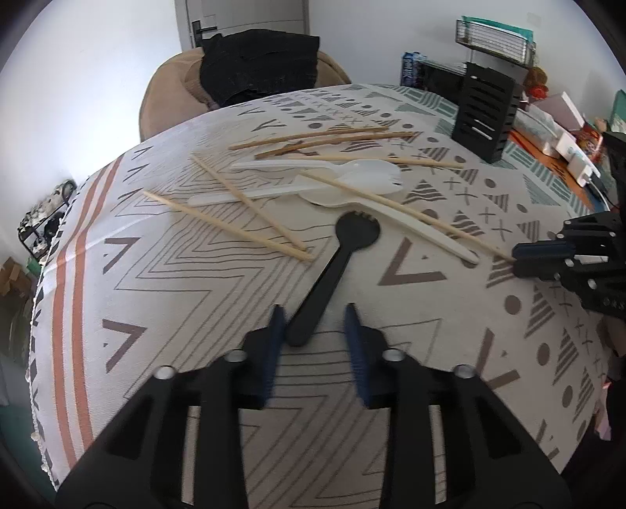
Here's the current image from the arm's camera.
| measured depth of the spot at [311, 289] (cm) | 14 |
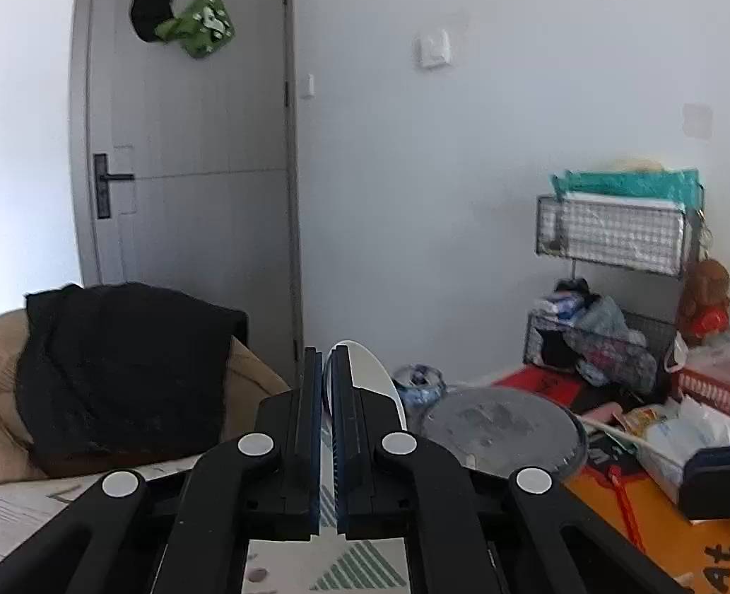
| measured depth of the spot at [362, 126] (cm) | 127 |
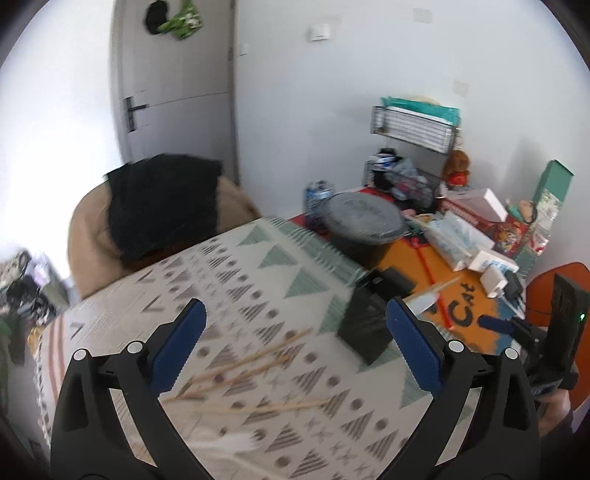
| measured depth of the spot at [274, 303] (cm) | 36 |
